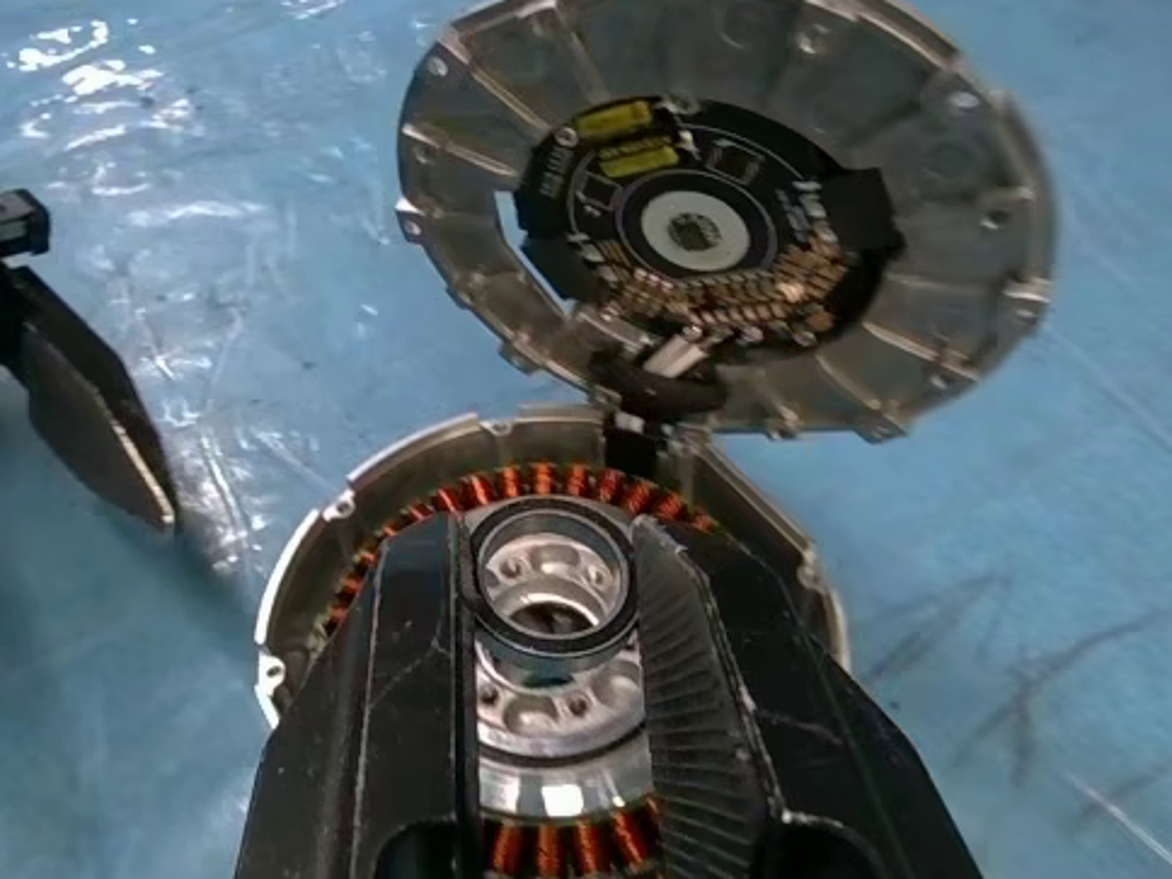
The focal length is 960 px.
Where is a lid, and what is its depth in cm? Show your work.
Position in the image: (780, 209)
Opposite edges: (400, 161), (1051, 213)
Size in the image = √((1051 − 400)² + (213 − 161)²) = 653 px
Real size ≈ 8.6 cm
Distance = focal length × real size / size in the image = 960 × 8.6 / 653 = 12.6 cm
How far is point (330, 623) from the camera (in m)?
0.168
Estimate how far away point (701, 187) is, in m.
0.135
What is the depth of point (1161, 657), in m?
0.174
